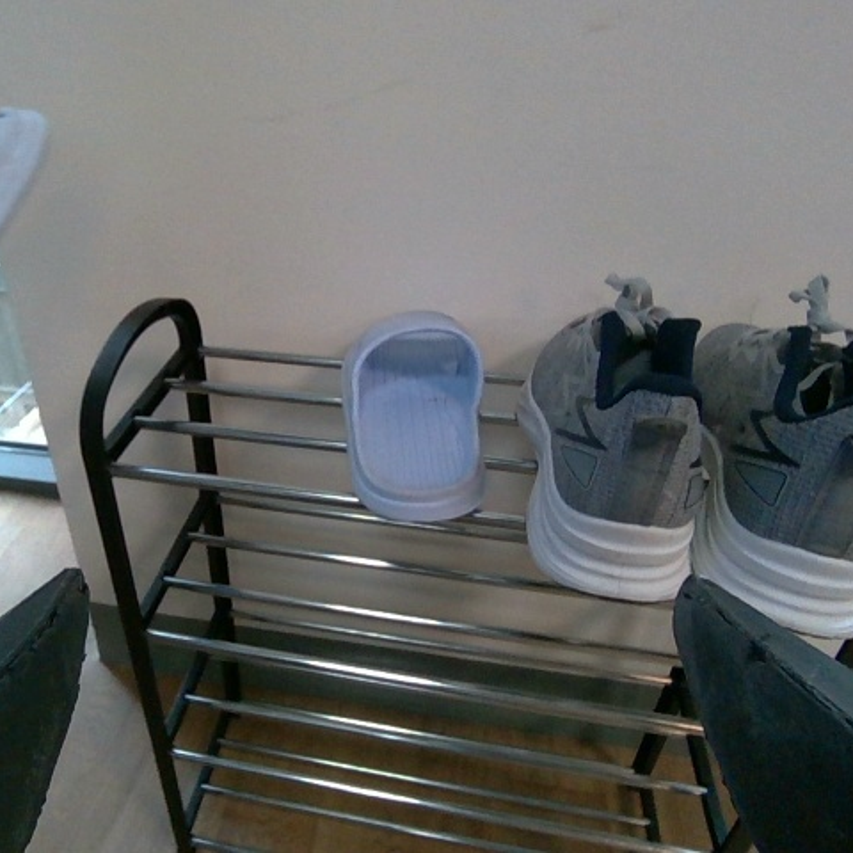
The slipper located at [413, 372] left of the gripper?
No
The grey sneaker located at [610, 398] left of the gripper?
No
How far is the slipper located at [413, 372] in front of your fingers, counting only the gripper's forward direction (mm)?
Looks like 387 mm.
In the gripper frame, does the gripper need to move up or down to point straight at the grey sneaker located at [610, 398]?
It's down in the gripper's frame.
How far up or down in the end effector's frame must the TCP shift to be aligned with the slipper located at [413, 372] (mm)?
Go 146 mm down.
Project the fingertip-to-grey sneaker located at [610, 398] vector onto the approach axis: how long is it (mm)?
216 mm or so.
